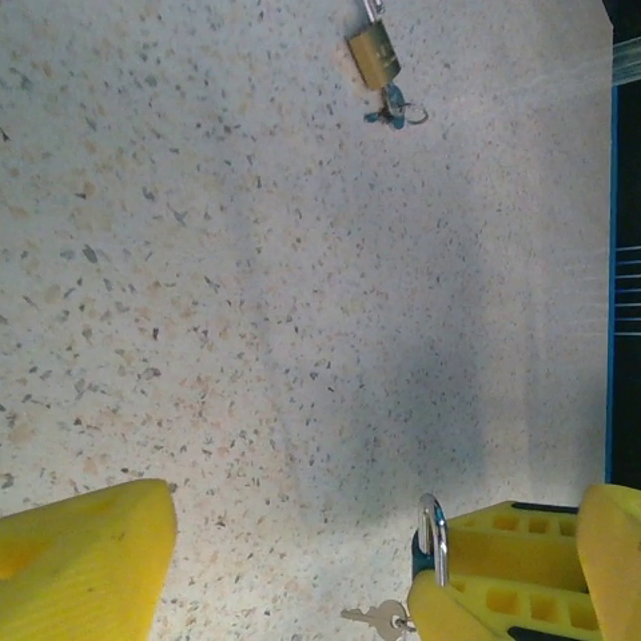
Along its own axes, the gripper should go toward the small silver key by 0.6 centimeters to the right and 13.1 centimeters down.
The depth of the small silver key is 20.9 centimeters.
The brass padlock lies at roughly 23.6 centimeters from the camera.
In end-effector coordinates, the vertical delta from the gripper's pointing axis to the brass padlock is 7.0 centimeters up.
